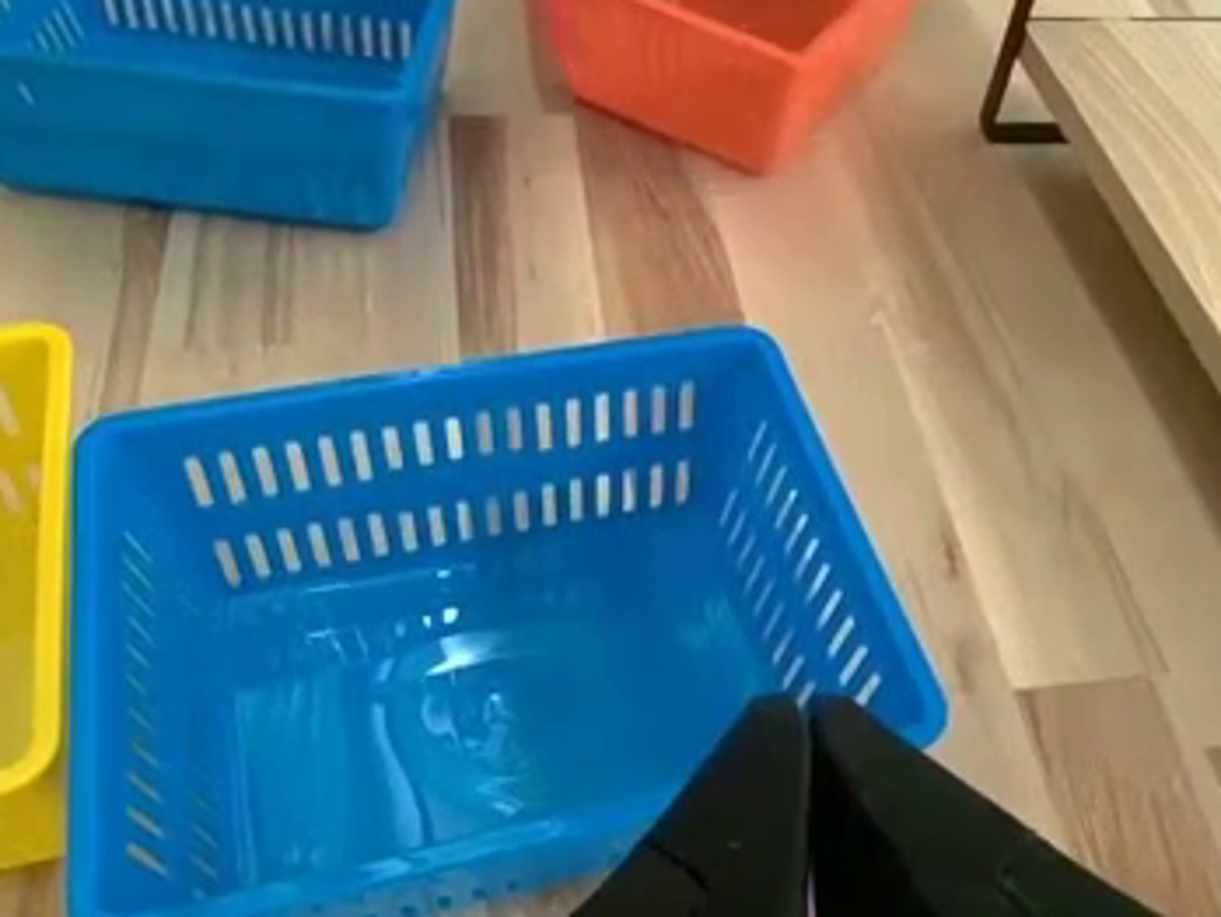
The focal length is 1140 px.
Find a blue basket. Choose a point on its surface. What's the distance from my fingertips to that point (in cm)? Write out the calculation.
Where the fingertips would meet: at (817, 744), depth ≈ 10.9 cm
Blue basket: at (456, 582), depth ≈ 28.8 cm
Forward = object depth − fingertip depth = 28.8 − 10.9 = 17.9 cm
Right of the fingertips ≈ -7.4 cm
Down from the fingertips ≈ -1.0 cm
Distance = √(forward² + right² + down²) = √(17.9² + (-7.4)² + (-1.0)²) = 19.4 cm
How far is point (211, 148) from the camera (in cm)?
33.4
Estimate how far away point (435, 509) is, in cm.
27.7
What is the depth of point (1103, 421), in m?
0.348
